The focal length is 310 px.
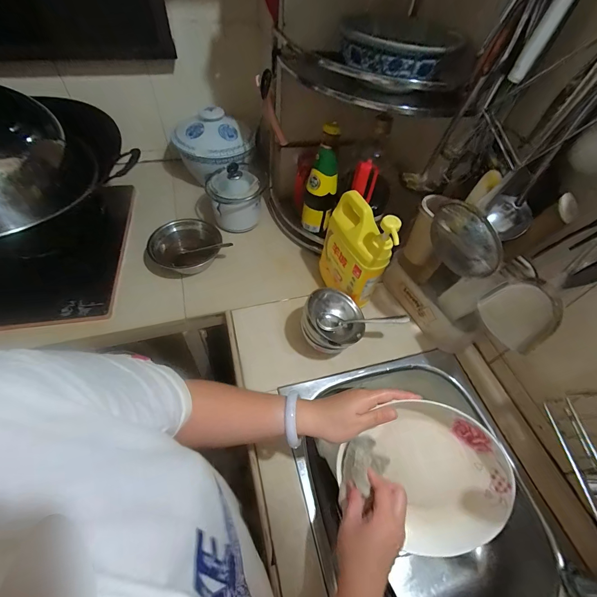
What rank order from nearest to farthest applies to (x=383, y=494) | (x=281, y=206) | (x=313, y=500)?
(x=383, y=494)
(x=313, y=500)
(x=281, y=206)

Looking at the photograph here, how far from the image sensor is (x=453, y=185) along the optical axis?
0.555 meters

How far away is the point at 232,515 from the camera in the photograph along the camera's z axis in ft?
1.092

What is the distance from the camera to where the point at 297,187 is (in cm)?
84.1

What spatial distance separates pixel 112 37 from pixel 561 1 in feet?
2.730

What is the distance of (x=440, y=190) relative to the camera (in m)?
0.575

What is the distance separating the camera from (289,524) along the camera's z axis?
0.444m

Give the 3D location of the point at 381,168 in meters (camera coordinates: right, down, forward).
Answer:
(0.174, -0.272, 0.642)

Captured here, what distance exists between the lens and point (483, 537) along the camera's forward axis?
0.377m

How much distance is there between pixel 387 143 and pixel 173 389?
56.7 cm

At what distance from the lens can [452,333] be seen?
611mm

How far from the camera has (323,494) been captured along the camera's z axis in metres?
0.544

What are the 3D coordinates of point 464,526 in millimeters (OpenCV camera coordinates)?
(211, 290, 391)

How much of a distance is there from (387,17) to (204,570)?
0.909 m

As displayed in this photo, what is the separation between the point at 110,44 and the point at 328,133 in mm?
591

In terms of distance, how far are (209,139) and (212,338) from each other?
0.514m

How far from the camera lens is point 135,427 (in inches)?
10.83

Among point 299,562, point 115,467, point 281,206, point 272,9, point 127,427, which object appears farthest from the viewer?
point 281,206

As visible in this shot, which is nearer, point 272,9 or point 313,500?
point 313,500

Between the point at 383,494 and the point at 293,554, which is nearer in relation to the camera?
the point at 383,494

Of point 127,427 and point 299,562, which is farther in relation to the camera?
point 299,562

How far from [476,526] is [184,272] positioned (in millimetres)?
667

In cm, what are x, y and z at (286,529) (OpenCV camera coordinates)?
(-1.8, 33.1, 44.1)
